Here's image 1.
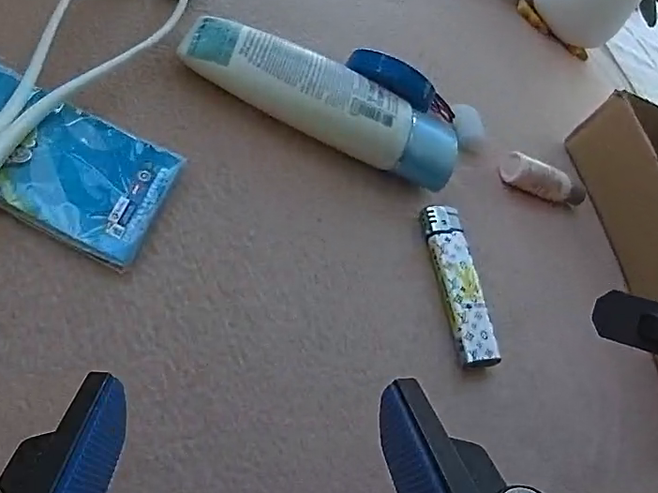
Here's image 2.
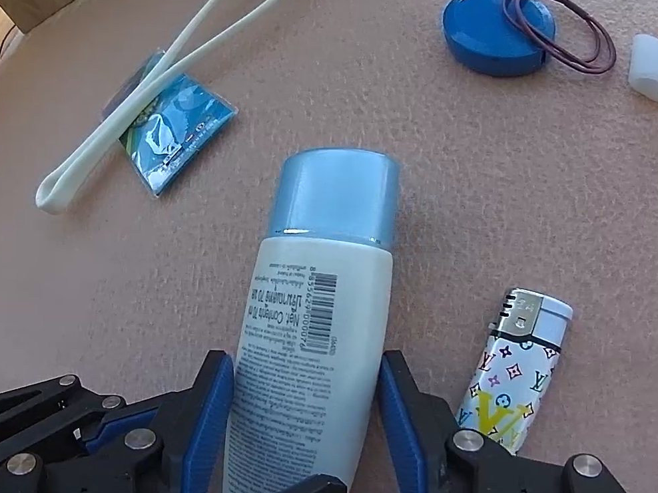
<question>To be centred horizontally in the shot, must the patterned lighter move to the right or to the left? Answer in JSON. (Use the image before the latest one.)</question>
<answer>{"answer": "left"}</answer>
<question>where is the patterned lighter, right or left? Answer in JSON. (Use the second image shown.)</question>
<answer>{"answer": "right"}</answer>
